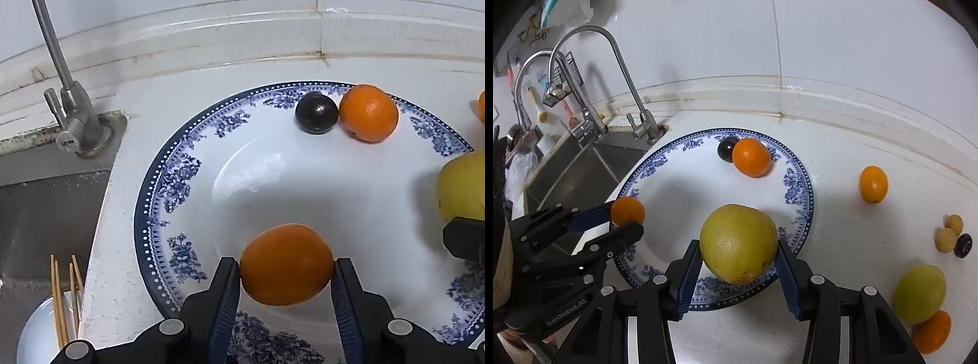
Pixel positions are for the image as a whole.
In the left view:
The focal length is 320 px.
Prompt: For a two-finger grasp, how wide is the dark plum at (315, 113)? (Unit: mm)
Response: The real-world width of the dark plum at (315, 113) is close to 29 mm.

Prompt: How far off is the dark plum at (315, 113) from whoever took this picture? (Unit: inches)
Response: Measured from the camera, the dark plum at (315, 113) is 8.2 in away.

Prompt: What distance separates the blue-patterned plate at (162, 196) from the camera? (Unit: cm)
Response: The blue-patterned plate at (162, 196) lies at roughly 17.5 cm from the camera.

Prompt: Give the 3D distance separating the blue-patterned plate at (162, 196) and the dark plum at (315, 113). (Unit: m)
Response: Between the blue-patterned plate at (162, 196) and the dark plum at (315, 113), the distance is 0.110 m.

